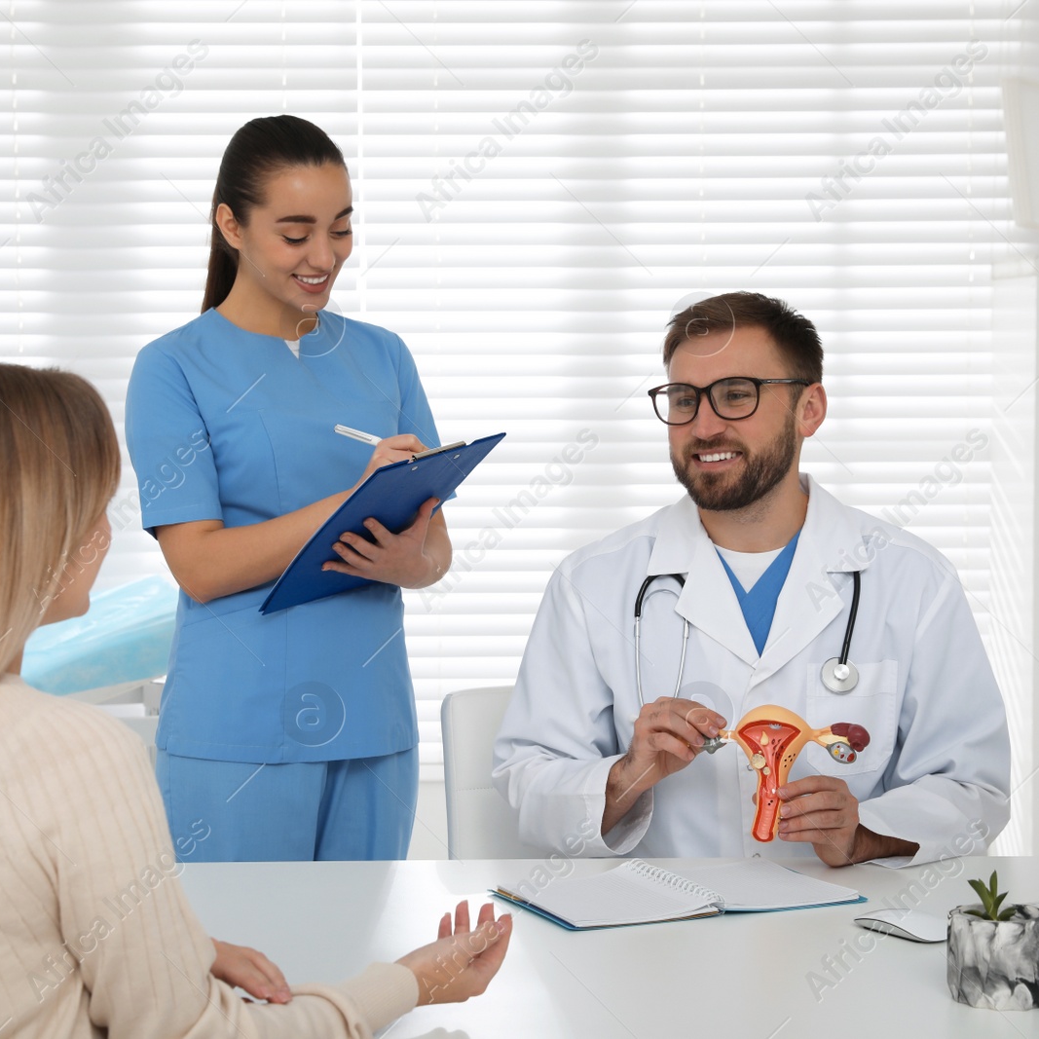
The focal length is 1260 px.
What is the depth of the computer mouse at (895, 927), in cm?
134.2
